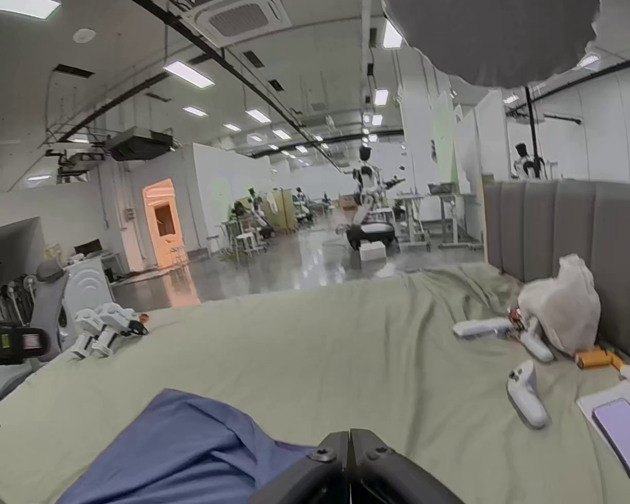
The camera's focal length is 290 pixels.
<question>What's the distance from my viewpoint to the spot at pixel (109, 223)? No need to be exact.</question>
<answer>678cm or so.</answer>
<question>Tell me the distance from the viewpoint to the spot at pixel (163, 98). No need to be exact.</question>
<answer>676cm or so.</answer>
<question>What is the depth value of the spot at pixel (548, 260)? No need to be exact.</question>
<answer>I'd say 64cm.</answer>
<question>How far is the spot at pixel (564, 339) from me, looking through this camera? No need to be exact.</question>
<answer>Estimated at 41cm.</answer>
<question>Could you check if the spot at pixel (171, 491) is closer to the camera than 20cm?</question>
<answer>no</answer>
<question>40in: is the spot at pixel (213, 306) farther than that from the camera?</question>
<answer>yes</answer>
